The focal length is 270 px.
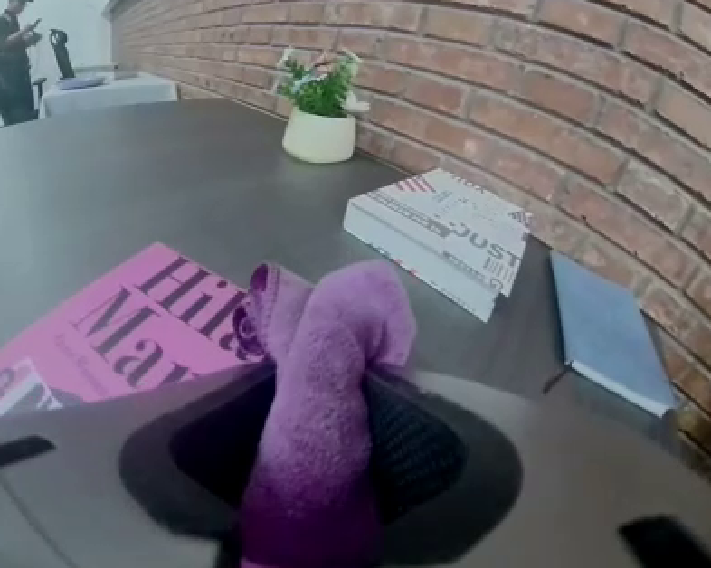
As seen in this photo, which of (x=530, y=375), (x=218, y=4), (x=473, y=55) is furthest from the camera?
(x=218, y=4)

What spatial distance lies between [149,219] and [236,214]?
0.09m

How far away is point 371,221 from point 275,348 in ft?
0.63

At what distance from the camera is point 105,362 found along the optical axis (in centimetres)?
10.0

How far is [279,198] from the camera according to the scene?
305mm

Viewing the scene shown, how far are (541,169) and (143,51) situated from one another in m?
2.29

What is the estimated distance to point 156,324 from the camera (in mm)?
123

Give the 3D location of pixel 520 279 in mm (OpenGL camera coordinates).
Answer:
(191, 0, -301)

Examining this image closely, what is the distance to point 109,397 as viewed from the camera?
3.96 inches

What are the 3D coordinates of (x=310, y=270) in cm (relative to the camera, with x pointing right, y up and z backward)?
(-3.8, 1.1, -23.0)

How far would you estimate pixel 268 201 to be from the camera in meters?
0.29

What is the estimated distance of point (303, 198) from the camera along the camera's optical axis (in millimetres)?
318

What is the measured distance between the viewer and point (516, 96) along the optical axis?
312 mm

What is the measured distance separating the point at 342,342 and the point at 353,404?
0.070ft

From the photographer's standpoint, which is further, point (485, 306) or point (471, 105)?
point (471, 105)

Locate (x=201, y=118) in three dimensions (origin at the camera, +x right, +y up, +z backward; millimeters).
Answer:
(-352, 374, -491)

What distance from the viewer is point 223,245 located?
0.734 ft

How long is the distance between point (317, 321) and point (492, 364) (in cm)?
16.9

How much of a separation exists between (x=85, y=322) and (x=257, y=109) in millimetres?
755

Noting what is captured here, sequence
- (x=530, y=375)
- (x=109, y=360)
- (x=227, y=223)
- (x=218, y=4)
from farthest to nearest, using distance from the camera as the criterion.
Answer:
(x=218, y=4) → (x=227, y=223) → (x=530, y=375) → (x=109, y=360)

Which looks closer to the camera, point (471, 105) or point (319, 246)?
point (319, 246)

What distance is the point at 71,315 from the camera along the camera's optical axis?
0.347 ft

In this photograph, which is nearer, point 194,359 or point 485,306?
point 194,359
